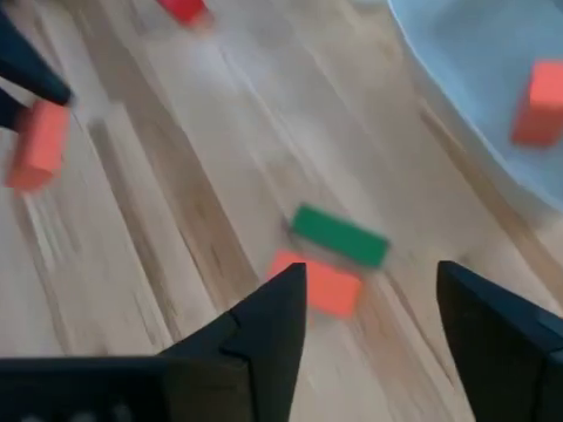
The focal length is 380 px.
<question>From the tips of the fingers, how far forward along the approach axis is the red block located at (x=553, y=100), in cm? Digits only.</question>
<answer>13.8</answer>
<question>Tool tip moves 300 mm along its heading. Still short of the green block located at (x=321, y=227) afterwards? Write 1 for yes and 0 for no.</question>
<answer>0</answer>
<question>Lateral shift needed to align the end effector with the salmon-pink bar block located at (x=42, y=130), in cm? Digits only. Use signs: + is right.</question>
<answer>-19.5</answer>
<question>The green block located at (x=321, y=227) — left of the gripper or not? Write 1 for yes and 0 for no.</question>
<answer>1</answer>
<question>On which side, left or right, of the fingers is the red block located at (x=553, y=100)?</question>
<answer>right</answer>
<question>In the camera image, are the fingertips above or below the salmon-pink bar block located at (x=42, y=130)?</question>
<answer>below</answer>
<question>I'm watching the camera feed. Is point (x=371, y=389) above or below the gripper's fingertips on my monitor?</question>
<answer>below</answer>
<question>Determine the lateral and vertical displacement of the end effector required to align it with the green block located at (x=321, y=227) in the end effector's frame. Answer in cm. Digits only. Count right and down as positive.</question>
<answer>-2.3, 5.7</answer>
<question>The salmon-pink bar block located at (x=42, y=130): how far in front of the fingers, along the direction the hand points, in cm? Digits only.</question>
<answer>14.1</answer>
